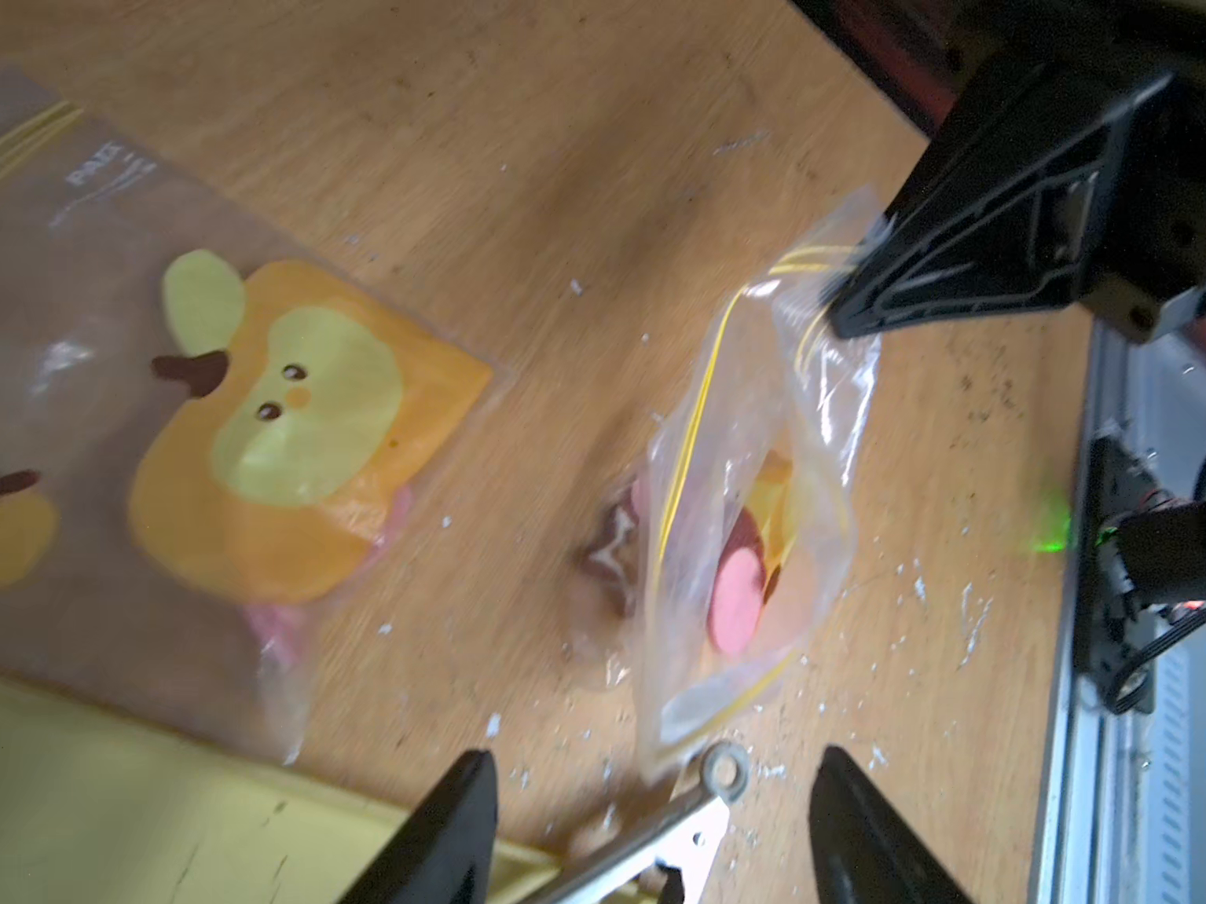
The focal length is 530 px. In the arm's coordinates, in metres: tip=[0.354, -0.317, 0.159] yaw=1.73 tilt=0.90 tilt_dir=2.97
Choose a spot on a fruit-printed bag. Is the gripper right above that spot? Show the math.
Fruit-printed bag: at (163, 420)
Spot straight below the gripper: (513, 731)
Gap right in the picture ≈ -0.135 m
Gap up in the picture ≈ 0.099 m
Picture right, in the arm's axes = (cos(yaw), sin(yaw)) = (cos(1.73), sin(1.73)) = (-0.159, 0.987)
Picture up, in the arm's axes = (-sin(yaw), cos(yaw)) = (-0.987, -0.159)
Move = gap right × picture right + gap up × picture up = -0.135 × (-0.159, 0.987) + 0.099 × (-0.987, -0.159) = (-0.076, -0.149) m
New position = tip + move = (0.354, -0.317) + (-0.076, -0.149) = (0.278, -0.466) m
Length of the move = √((-0.076)² + (-0.149)²) = 0.167 m
Lined up (within 0.02 m)? 0.167 ≥ 0.02, so no
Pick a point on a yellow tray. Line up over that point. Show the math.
Yellow tray: at (57, 822)
Spot straight below the gripper: (513, 731)
Gap right in the picture ≈ -0.137 m
Gap up in the picture ≈ -0.020 m
Picture right, in the arm's axes = (cos(yaw), sin(yaw)) = (cos(1.73), sin(1.73)) = (-0.159, 0.987)
Picture up, in the arm's axes = (-sin(yaw), cos(yaw)) = (-0.987, -0.159)
Move = gap right × picture right + gap up × picture up = -0.137 × (-0.159, 0.987) + (-0.020) × (-0.987, -0.159) = (0.042, -0.132) m
New position = tip + move = (0.354, -0.317) + (0.042, -0.132) = (0.396, -0.449) m
Length of the move = √(0.042² + (-0.132)²) = 0.139 m
Lined up to begin with (within 0.02 m)? 0.139 ≥ 0.02, so no
